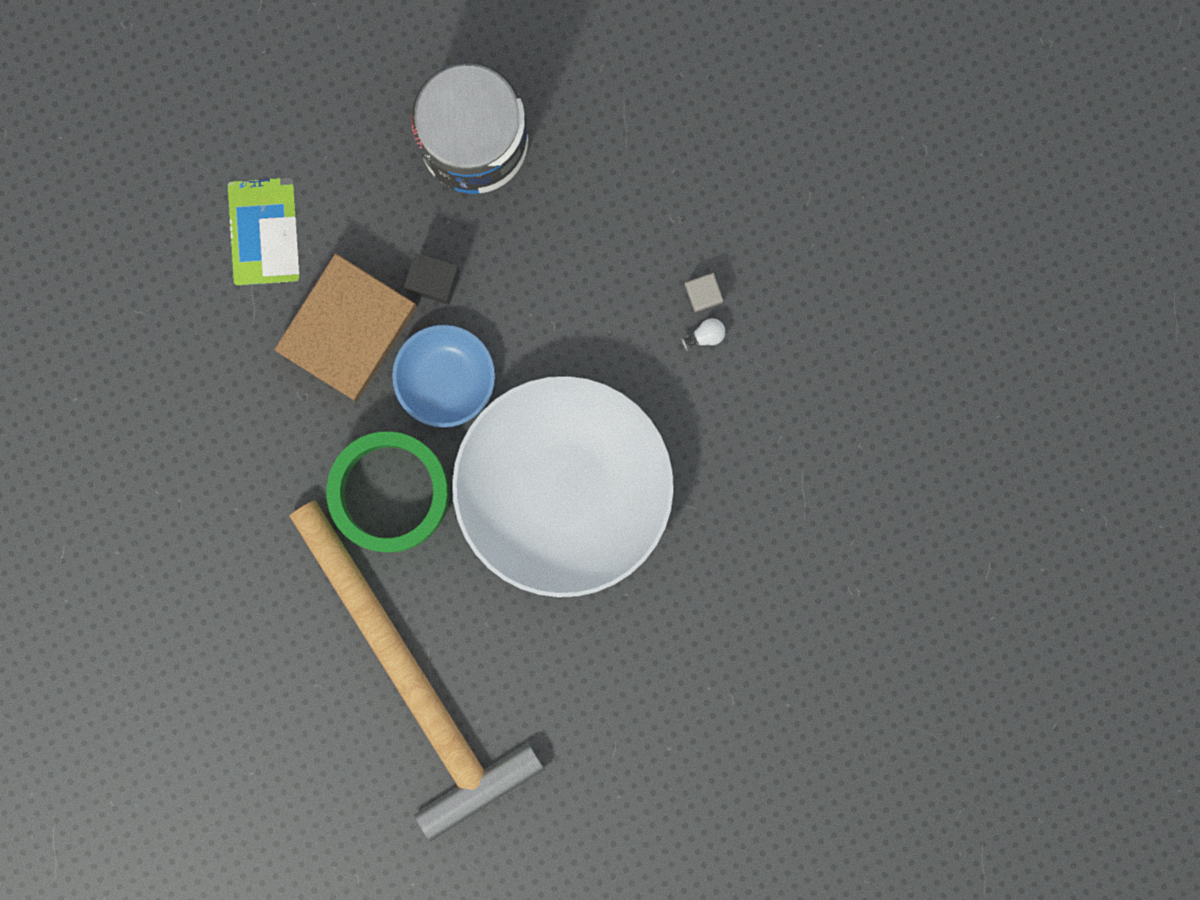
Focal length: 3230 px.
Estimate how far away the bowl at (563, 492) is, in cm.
262.5
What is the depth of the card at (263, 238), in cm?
269.2
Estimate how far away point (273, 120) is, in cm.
268.5
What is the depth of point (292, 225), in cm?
268.1
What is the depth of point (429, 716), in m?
2.64
